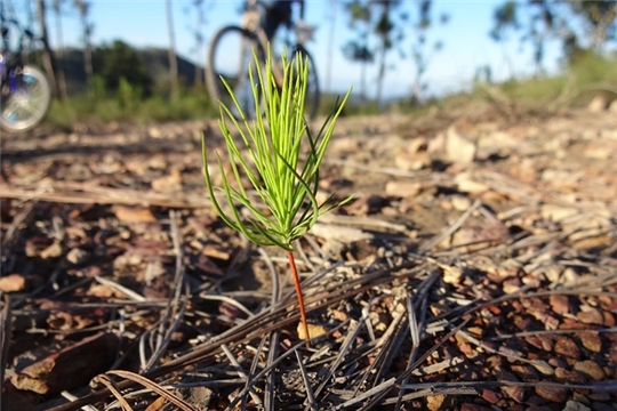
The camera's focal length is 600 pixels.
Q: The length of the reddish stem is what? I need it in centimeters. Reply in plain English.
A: It comes to about 2.9 cm.
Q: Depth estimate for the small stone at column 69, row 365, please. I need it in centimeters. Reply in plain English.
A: That's 18.6 cm.
